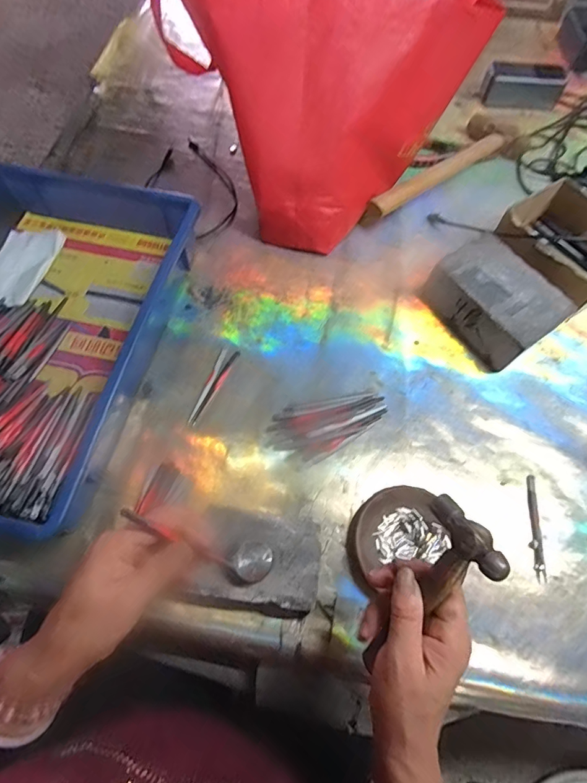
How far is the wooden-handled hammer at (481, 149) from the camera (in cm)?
65.9
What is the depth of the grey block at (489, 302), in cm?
53.8
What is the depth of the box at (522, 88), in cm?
75.3
